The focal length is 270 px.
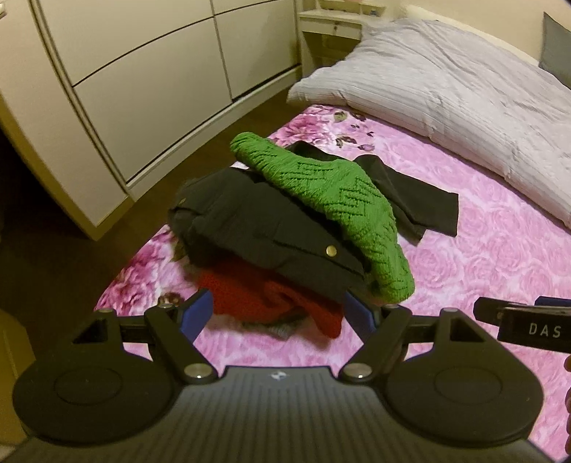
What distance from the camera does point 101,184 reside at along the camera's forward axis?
115.3 cm

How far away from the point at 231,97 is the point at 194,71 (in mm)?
375

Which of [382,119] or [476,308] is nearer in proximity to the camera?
[476,308]

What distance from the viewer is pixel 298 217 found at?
0.38 m

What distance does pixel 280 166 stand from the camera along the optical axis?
1.288 ft

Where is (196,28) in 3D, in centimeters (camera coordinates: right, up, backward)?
(-47.6, 110.4, -111.4)

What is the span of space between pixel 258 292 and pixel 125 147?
48.14 inches

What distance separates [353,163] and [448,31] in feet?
4.09

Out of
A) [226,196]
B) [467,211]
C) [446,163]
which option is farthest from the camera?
[446,163]

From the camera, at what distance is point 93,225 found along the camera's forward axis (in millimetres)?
1211

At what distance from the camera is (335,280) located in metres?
0.35

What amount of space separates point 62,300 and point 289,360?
53.48 inches

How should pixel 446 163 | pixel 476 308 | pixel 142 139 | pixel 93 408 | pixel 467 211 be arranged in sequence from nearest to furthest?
pixel 93 408 < pixel 476 308 < pixel 467 211 < pixel 446 163 < pixel 142 139

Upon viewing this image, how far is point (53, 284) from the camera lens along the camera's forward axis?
110.6 cm

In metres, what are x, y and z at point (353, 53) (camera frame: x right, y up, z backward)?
(0.328, 0.840, -1.059)

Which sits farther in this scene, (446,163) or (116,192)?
(116,192)

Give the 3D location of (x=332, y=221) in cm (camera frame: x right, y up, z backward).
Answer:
(6.7, 1.4, -38.1)

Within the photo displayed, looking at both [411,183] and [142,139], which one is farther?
[142,139]

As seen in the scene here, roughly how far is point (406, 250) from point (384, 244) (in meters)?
0.22

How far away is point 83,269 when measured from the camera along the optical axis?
1165mm

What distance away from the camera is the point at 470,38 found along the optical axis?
0.86m

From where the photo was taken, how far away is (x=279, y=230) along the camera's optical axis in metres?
0.37

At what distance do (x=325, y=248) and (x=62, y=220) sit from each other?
1850 millimetres
